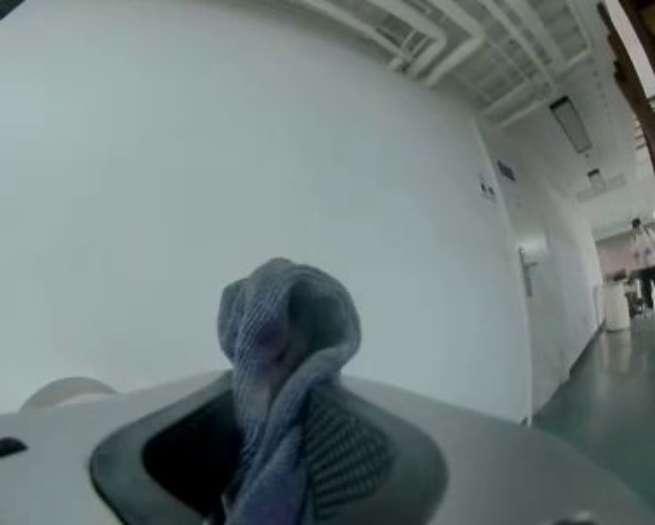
Is the cloth seen at x=278, y=397 less than 20 centimetres from the camera?
Answer:
yes
Which one's further back, the spot at x=259, y=369 or the spot at x=51, y=268?
Answer:
spot at x=51, y=268
Measure the spot at x=497, y=268 to the spot at x=259, y=369, straight line. In cm, please.
Answer:
164
